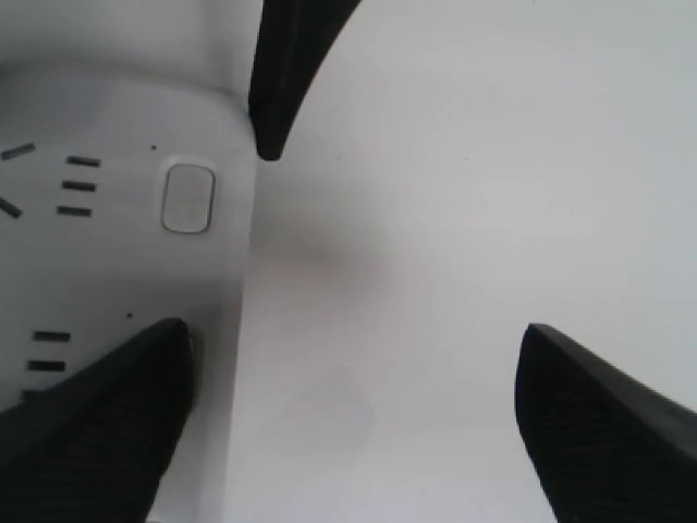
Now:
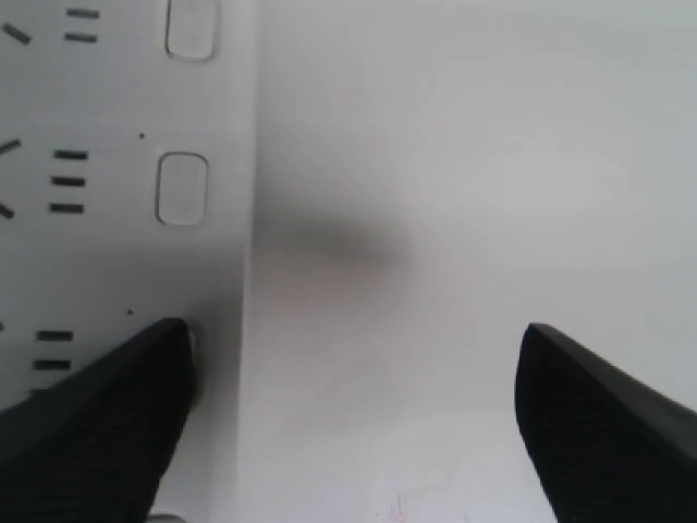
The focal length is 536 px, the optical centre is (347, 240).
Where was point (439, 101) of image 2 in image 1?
[398, 425]
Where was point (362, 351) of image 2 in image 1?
out of view
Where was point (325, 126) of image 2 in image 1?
[280, 461]
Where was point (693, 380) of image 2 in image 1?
out of view
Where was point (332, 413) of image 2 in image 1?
out of view
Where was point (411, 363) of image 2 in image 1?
out of view
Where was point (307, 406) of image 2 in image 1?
out of view
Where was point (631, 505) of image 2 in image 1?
on the gripper
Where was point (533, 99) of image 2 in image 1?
[490, 417]
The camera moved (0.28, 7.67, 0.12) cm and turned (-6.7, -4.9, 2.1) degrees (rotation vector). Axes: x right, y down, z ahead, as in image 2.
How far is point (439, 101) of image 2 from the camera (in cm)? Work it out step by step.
Match in image 1: (398, 425)
Lens distortion: small
With the camera's turn undone = (398, 425) rotated by (6.7, 4.9, -2.1) degrees = (448, 356)
Shift in y = 356 - 101 = 255 px
Pixels from centre = 356 - 240 = 116 px
Depth = (focal length * move down - pixels from centre * move ahead) / shift = (536 * 7.67 - 116 * 0.12) / 255 = (4111.12 - 13.92) / 255 = 4097.2 / 255 = 16.1 cm
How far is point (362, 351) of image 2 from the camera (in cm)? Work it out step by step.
Match in image 1: out of view, so can't triangulate
Depth ≈ 15.1 cm
